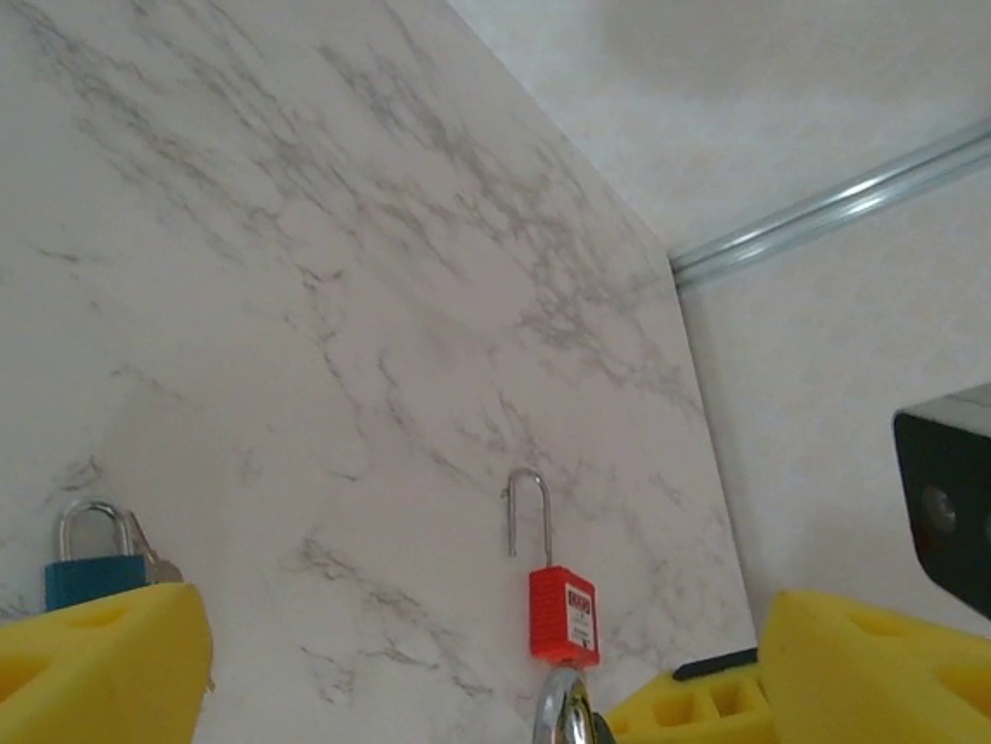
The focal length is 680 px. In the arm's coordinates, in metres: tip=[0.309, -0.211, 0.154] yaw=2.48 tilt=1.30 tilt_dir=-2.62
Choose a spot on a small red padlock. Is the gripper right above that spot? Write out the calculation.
Small red padlock: pixel (562, 597)
Where the gripper would land: (26, 712)
Offset right in the picture ≈ 0.228 m
Offset up in the picture ≈ 0.086 m
Picture right, in the arm's axes = (cos(yaw), sin(yaw)) = (cos(2.48), sin(2.48)) = (-0.789, 0.614)
Picture up, in the arm's axes = (-sin(yaw), cos(yaw)) = (-0.614, -0.789)
Move = offset right × picture right + offset up × picture up = 0.228 × (-0.789, 0.614) + 0.086 × (-0.614, -0.789) = (-0.233, 0.072) m
Target = tip + move = (0.309, -0.211) + (-0.233, 0.072) = (0.076, -0.139) m
Length of the move = √((-0.233)² + 0.072²) = 0.244 m
Lined up (within 0.02 m)? 0.244 ≥ 0.02, so no
